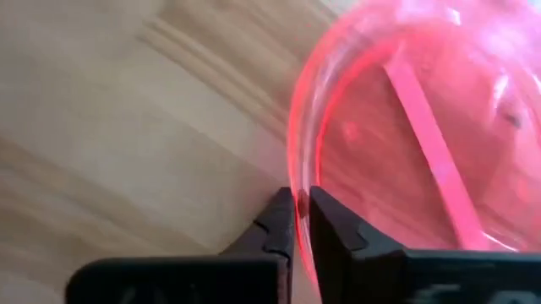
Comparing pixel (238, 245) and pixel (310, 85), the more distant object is pixel (310, 85).
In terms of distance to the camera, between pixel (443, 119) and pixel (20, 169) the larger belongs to pixel (443, 119).
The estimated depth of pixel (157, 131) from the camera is 3.9 in.
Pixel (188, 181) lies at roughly 4.0 in from the camera.
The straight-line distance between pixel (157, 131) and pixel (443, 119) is 5.0 in.
